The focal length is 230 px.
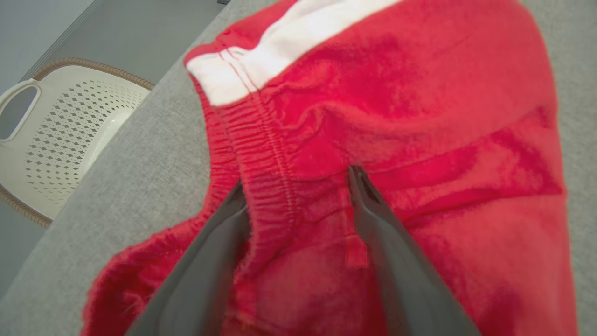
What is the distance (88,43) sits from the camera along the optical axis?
52.9cm

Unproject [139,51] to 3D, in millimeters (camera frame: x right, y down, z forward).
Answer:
(-376, -258, 523)

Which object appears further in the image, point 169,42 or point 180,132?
point 169,42

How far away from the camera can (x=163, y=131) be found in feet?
0.378

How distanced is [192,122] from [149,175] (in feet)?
0.110

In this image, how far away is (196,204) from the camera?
0.105 meters

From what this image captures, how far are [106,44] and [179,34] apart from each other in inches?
7.21

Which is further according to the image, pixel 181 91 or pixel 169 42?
pixel 169 42

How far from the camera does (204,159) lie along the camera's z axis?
0.111 metres

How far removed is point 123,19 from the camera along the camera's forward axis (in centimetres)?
54.1

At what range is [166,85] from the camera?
12.2 centimetres

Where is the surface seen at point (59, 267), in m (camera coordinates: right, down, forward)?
(-0.114, 0.051, 0.101)

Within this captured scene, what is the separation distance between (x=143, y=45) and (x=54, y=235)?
57.7cm

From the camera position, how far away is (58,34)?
1.571 feet

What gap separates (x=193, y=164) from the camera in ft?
0.362

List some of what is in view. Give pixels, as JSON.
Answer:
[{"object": "garment", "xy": [397, 116]}, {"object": "waistband", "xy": [270, 154]}]

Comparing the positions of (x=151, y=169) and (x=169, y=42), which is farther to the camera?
(x=169, y=42)

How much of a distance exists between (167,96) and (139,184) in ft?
0.156
